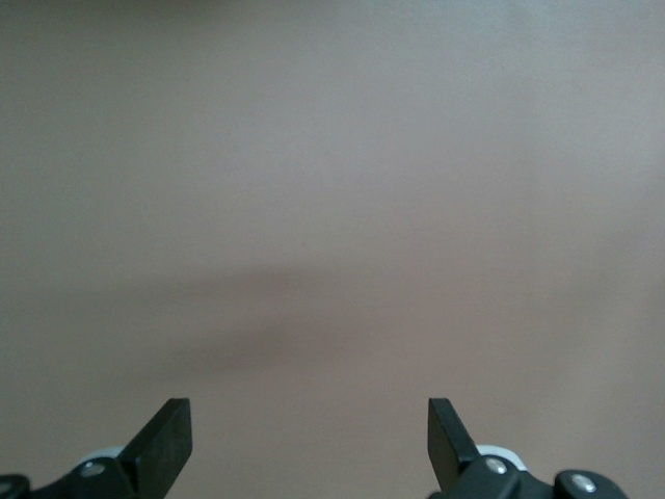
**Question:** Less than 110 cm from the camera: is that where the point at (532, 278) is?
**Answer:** yes

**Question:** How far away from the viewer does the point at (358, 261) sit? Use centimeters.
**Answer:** 51.3 cm

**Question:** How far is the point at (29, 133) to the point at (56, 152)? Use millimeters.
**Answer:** 32 mm

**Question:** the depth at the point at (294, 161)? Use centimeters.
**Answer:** 48.4 cm

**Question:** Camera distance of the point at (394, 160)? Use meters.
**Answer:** 0.506 m

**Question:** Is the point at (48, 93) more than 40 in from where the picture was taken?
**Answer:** no

